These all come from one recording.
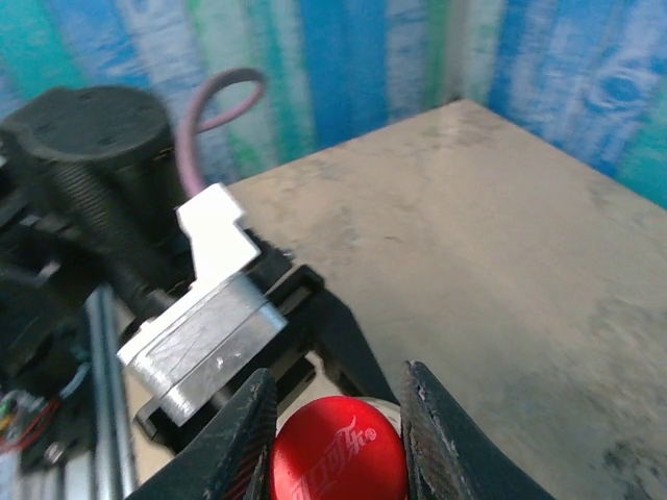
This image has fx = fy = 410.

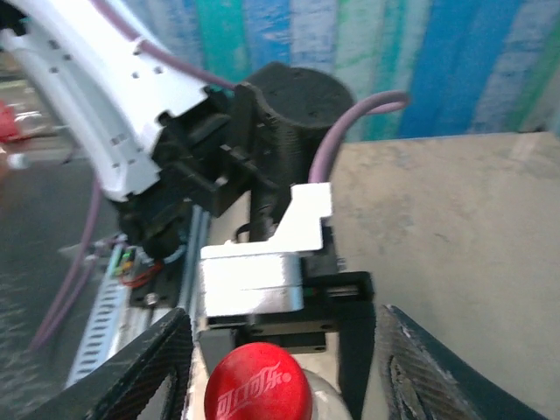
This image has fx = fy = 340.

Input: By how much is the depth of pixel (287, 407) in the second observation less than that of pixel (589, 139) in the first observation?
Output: 54.0 cm.
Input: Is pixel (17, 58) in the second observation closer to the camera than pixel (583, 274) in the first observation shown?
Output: Yes.
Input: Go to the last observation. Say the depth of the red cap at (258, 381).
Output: Approx. 9.1 cm.
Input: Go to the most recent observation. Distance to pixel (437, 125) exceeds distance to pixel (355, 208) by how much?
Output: Approx. 18.4 cm.
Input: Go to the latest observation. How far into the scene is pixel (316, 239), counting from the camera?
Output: Approx. 14.3 cm.
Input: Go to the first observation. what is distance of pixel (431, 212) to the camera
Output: Approx. 59.2 cm.
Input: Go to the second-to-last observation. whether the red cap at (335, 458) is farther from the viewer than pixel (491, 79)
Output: No.
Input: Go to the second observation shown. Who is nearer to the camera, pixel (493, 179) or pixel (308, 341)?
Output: Pixel (308, 341).
